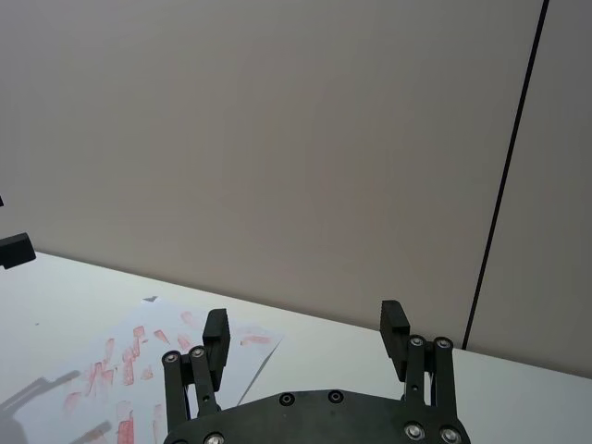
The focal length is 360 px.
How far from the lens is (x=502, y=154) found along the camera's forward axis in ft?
1.275

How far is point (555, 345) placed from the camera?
1.405 ft

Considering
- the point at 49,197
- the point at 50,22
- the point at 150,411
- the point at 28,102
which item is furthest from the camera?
the point at 49,197

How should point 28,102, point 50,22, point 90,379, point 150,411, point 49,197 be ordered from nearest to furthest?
point 150,411 → point 90,379 → point 50,22 → point 28,102 → point 49,197

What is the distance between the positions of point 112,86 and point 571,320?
646mm

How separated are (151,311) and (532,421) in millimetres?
450

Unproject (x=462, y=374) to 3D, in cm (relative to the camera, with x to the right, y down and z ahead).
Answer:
(18.3, 16.9, 40.0)

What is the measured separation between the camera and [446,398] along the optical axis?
0.121 meters

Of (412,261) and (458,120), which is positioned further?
(412,261)

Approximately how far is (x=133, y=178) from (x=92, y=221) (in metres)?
0.113

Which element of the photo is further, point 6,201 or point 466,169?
point 6,201

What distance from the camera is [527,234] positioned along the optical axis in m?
0.404

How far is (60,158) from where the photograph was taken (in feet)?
1.794

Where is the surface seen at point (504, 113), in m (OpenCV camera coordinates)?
(0.216, -0.114, 0.378)

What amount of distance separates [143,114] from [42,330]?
0.300m

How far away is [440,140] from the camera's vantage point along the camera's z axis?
1.316 ft

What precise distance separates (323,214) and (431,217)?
130 millimetres

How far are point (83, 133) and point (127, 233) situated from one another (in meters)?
0.157

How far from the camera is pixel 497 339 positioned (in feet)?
1.459

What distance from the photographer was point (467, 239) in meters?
0.422

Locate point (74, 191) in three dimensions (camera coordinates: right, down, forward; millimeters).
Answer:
(-346, -48, 557)

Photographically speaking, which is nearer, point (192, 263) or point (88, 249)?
point (192, 263)

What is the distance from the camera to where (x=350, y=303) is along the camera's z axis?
19.11 inches
